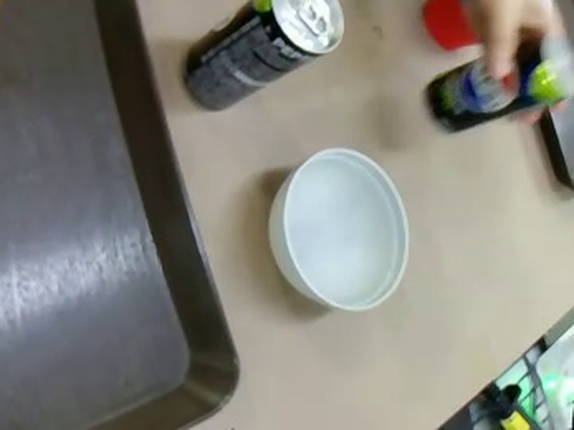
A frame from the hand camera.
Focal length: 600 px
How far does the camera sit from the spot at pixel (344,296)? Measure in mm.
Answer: 439mm
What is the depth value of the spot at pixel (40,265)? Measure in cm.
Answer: 33.7cm
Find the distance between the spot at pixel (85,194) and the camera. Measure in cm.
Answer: 36.4cm
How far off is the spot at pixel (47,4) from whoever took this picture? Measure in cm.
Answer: 35.9cm
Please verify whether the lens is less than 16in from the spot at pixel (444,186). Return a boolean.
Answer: False
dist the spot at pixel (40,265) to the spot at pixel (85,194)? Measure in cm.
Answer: 5.4cm
